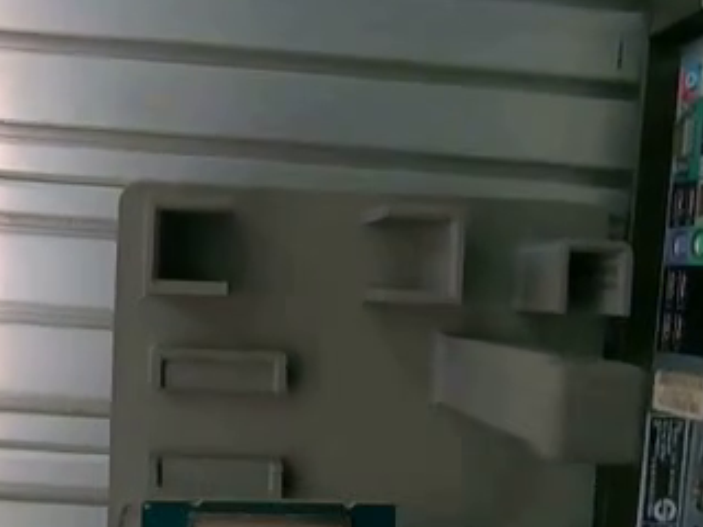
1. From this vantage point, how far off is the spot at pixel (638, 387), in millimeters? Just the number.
263
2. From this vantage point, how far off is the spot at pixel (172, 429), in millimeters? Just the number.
366
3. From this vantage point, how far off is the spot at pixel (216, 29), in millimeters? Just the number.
386
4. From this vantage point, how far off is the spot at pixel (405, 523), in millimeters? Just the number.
393
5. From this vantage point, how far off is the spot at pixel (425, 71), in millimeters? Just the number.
406
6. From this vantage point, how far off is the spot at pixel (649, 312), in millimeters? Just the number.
404
